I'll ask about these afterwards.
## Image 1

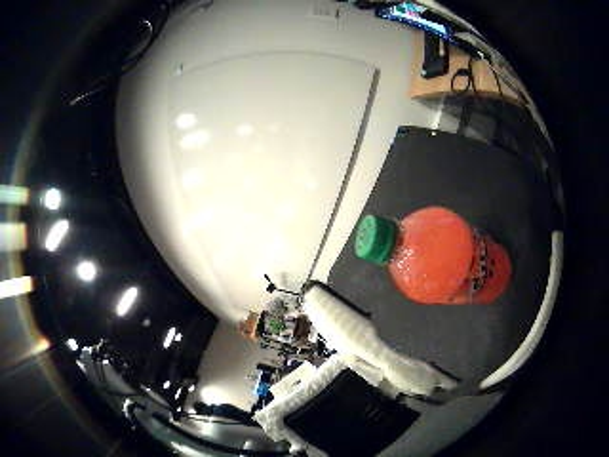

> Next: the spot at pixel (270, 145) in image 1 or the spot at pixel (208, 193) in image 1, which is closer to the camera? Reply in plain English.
Looking at the spot at pixel (270, 145) in image 1 and the spot at pixel (208, 193) in image 1, the camera sits closer to the spot at pixel (270, 145) in image 1.
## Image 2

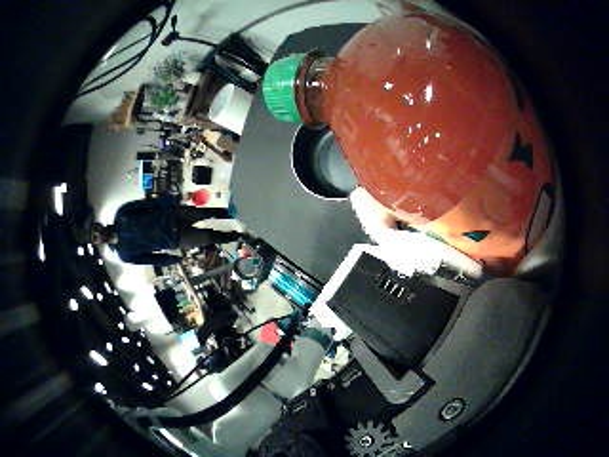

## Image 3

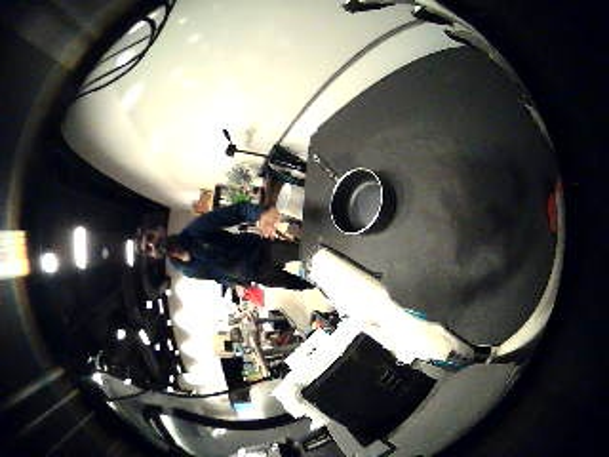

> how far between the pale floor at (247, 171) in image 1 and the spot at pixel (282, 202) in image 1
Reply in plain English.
The distance from the pale floor at (247, 171) in image 1 to the spot at pixel (282, 202) in image 1 is 0.285 meters.
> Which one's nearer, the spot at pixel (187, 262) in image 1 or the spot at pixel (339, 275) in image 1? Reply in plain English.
Checking the spot at pixel (187, 262) in image 1 against the spot at pixel (339, 275) in image 1, the one with less depth is the spot at pixel (339, 275) in image 1.
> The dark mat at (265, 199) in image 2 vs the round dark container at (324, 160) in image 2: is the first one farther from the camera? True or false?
true
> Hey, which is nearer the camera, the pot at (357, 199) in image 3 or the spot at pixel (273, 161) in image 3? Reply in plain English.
When the pot at (357, 199) in image 3 and the spot at pixel (273, 161) in image 3 are compared by distance to the camera, the closer is the pot at (357, 199) in image 3.
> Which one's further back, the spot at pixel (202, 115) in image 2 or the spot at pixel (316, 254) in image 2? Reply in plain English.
Between the spot at pixel (202, 115) in image 2 and the spot at pixel (316, 254) in image 2, the one lying at greater depth is the spot at pixel (202, 115) in image 2.
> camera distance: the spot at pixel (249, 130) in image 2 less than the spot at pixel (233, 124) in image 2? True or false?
true
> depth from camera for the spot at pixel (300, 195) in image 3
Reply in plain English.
The distance from the camera to the spot at pixel (300, 195) in image 3 is 1.249 meters.
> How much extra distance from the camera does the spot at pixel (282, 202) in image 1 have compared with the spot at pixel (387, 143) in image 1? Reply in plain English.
Seen from the camera, the spot at pixel (282, 202) in image 1 lies further off than the spot at pixel (387, 143) in image 1 by about 0.358 meters.
